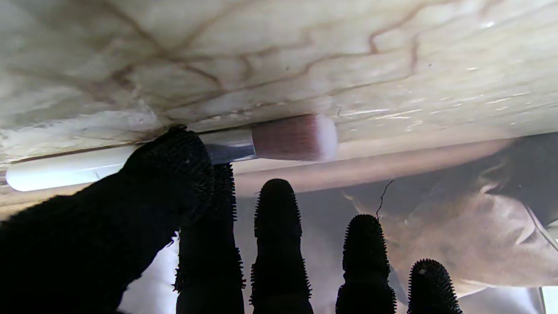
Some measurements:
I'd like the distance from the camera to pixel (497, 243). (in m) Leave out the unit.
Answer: 0.335
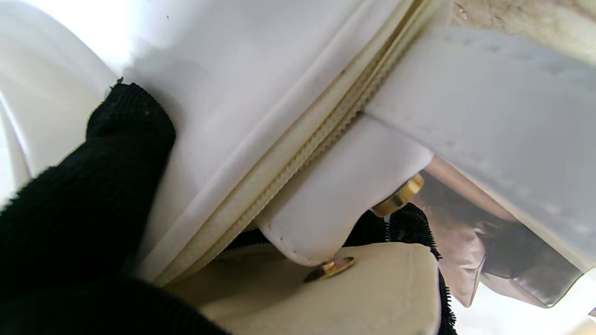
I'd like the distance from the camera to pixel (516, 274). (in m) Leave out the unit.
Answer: 0.441
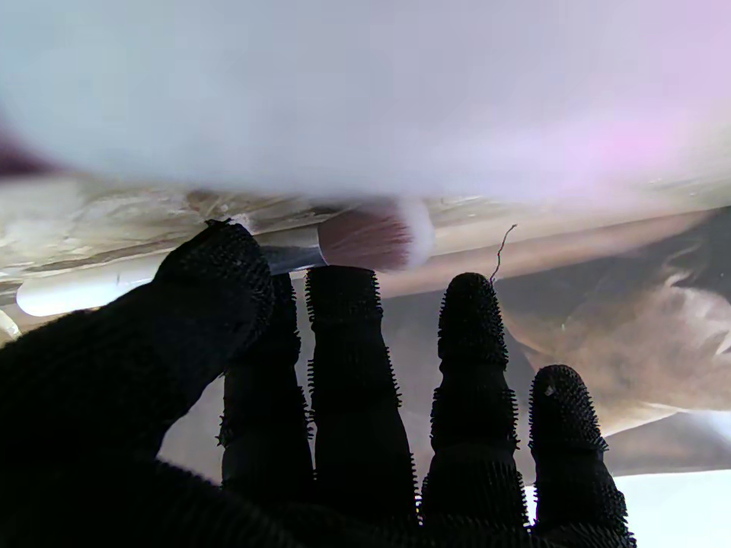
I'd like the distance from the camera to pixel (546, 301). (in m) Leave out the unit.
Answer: 0.373
